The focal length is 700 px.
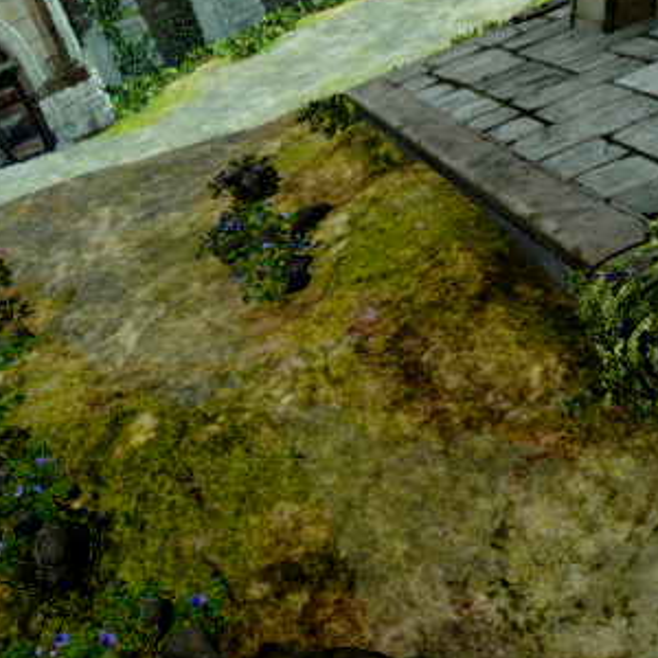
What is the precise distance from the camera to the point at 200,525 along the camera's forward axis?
6.02 meters

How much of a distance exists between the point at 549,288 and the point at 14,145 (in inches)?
731

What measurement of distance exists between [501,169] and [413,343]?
1927 mm

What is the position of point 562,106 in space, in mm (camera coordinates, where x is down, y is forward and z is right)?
(-2420, 7953, 2421)

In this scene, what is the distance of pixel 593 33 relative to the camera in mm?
9463

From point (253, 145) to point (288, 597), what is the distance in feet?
34.4

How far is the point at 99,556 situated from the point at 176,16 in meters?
20.1

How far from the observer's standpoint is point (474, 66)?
9881 millimetres

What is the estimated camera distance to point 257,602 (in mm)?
5297

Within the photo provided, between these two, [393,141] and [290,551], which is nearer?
[290,551]

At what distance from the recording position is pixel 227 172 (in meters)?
13.3

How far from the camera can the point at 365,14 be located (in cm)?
1898

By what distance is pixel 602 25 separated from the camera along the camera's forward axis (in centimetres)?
933

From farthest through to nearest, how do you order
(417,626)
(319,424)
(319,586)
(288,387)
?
(288,387) → (319,424) → (319,586) → (417,626)

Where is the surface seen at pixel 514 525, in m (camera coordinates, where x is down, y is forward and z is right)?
(1.32, 5.31, 1.20)

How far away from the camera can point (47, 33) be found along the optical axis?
56.2ft

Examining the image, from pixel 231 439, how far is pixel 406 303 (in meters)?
2.23

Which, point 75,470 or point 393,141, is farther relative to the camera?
point 393,141

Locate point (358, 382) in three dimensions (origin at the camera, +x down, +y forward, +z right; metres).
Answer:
(0.48, 6.90, 0.22)

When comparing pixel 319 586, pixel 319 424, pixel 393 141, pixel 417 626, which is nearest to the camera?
pixel 417 626

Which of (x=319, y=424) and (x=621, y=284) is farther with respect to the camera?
(x=319, y=424)

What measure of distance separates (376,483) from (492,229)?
3.06 metres

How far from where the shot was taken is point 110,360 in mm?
8571
